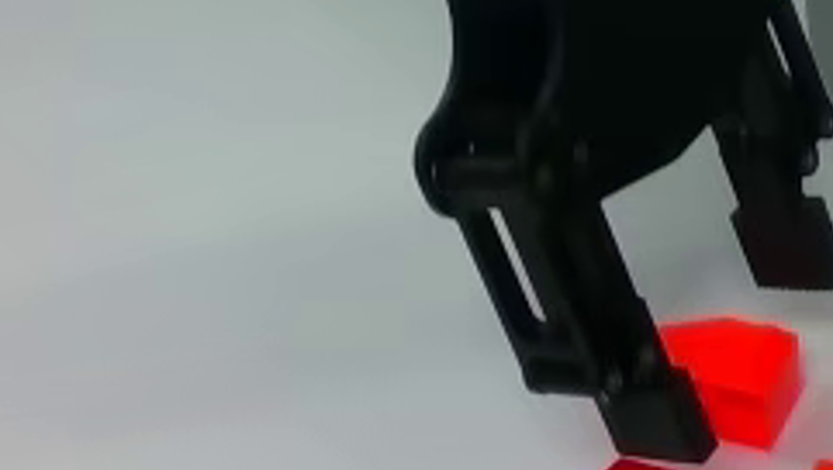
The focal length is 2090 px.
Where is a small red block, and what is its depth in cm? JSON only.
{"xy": [741, 361], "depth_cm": 40.7}
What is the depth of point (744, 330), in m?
0.412
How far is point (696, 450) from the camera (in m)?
0.381
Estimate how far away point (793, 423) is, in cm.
41.6
